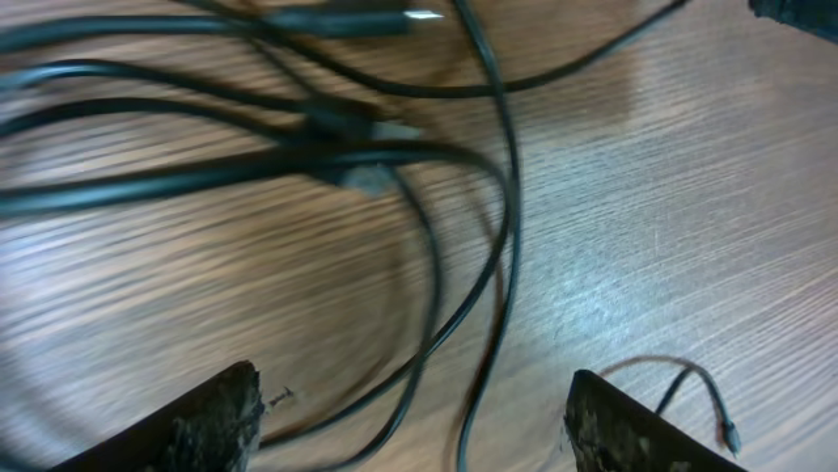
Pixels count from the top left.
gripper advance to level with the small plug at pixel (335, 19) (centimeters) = 6
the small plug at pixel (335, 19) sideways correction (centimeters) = left: 2
